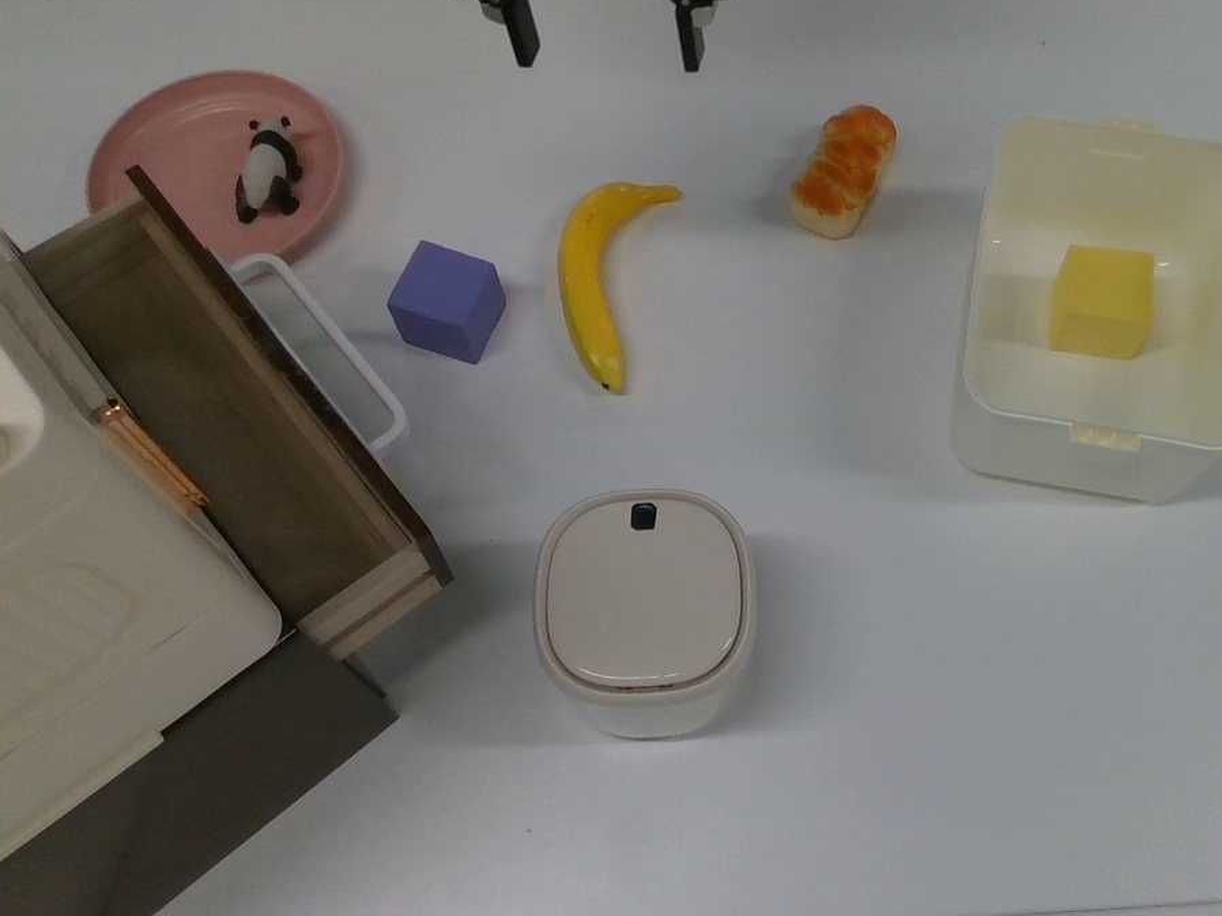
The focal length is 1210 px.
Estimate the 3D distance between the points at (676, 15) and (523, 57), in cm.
9.3
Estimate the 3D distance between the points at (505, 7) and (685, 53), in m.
0.10
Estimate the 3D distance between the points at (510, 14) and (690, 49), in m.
0.10
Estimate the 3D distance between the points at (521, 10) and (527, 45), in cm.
1.8
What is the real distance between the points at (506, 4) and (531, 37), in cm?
2.9
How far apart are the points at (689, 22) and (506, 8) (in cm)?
9.6
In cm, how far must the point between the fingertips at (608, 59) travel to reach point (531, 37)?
4.4
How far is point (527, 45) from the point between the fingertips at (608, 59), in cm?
4.4
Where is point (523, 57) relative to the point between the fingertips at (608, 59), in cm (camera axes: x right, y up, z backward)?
-4.5, -0.1, 0.6
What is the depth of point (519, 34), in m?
0.64
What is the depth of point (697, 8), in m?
0.61
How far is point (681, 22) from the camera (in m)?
0.61
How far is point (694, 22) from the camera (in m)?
0.62
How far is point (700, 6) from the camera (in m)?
0.61
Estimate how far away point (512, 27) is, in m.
0.64
